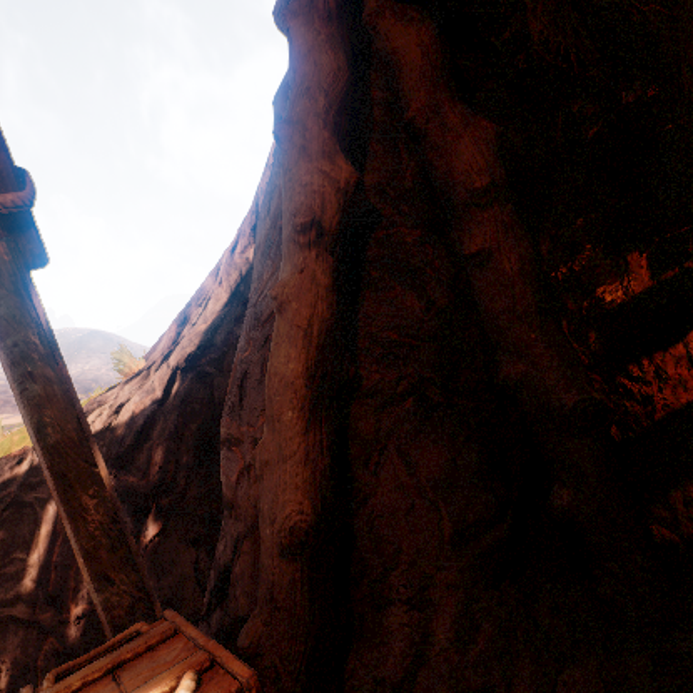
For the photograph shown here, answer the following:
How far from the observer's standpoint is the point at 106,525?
7.70 ft

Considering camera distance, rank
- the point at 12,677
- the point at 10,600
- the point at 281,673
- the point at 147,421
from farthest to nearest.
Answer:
1. the point at 147,421
2. the point at 10,600
3. the point at 12,677
4. the point at 281,673

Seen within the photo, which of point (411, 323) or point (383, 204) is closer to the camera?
point (411, 323)

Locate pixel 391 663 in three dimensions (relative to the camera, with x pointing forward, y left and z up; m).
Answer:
(2.60, -0.21, -1.55)

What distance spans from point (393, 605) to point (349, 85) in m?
2.82

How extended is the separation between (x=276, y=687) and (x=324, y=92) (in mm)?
3002

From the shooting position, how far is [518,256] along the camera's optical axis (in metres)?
3.04

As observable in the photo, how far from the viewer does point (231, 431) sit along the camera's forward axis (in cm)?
324

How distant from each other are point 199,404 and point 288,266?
2441 mm

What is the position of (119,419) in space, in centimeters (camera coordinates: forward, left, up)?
(491, 220, -71)

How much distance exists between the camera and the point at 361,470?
2898mm

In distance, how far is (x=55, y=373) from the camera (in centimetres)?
231

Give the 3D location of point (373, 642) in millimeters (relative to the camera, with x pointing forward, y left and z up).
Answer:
(2642, -122, -1476)

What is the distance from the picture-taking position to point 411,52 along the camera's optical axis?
318 centimetres

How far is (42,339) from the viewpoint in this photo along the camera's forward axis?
2.30 meters

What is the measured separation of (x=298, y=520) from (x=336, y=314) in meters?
1.01

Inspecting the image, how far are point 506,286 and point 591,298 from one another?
127cm

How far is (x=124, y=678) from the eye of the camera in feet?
6.04

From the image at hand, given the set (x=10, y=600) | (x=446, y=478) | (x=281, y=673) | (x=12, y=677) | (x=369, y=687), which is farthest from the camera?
(x=10, y=600)

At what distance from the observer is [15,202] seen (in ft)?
7.14

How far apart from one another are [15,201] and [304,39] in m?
1.85

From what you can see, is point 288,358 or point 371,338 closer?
point 288,358

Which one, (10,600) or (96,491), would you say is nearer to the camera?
(96,491)
